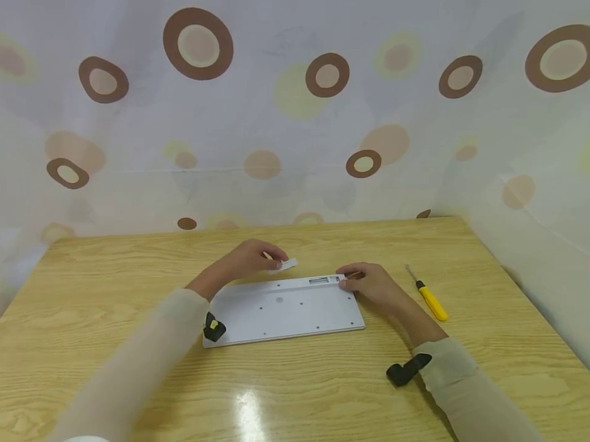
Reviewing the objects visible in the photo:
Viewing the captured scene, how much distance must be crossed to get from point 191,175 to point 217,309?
29.9 centimetres

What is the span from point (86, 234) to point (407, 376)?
0.722 meters

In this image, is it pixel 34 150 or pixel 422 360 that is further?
pixel 34 150

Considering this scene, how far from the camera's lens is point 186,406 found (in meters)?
0.442

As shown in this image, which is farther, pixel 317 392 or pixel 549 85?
pixel 549 85

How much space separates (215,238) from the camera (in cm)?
71.5

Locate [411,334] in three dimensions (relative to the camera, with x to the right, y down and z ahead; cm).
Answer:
(18.5, 20.0, 48.9)

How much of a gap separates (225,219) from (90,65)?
39.4 centimetres

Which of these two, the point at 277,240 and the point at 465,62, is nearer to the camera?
the point at 465,62

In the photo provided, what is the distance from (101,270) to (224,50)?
1.760ft

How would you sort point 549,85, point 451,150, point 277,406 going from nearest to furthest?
point 277,406 → point 549,85 → point 451,150

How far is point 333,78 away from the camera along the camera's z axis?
0.514 meters

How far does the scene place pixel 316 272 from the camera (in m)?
0.639

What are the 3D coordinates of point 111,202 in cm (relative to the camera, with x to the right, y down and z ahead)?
(-38.8, -4.4, 63.2)

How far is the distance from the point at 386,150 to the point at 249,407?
558 millimetres

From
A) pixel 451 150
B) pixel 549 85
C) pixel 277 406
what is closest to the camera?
pixel 277 406

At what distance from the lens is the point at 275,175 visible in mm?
640

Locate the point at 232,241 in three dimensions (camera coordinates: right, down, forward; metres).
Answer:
(-0.150, 0.055, 0.715)

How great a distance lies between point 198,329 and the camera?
1.396 ft

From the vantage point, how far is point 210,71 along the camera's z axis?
48.0 centimetres

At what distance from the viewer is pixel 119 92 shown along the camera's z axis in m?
0.476

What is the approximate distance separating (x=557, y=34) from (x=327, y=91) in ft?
1.156

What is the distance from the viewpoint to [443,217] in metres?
0.785
